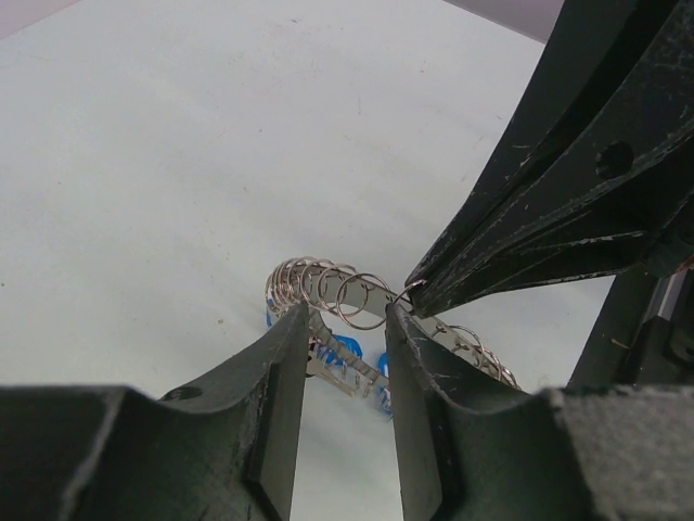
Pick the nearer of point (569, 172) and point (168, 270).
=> Point (569, 172)
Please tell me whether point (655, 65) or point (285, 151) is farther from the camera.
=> Point (285, 151)
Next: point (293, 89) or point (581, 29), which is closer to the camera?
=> Point (581, 29)
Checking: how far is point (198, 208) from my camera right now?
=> 390 mm
